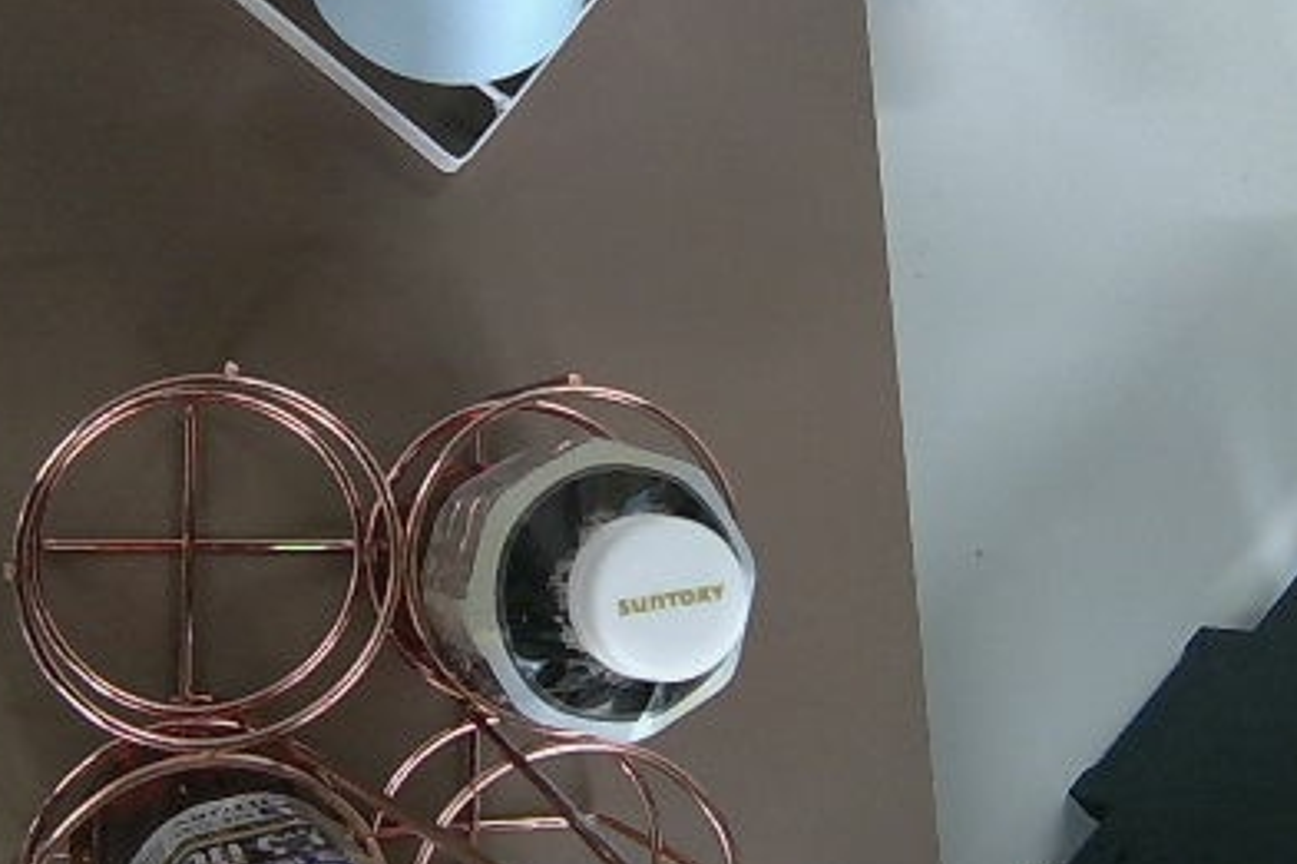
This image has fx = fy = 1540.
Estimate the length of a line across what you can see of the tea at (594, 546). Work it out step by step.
Real size ≈ 5.8 cm
Opposite edges: (551, 722), (620, 446)
Size in the image = √((620 - 551)² + (722 - 446)²) = 284 px
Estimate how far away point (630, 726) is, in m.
0.314
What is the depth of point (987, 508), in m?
0.655
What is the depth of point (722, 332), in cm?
51.5
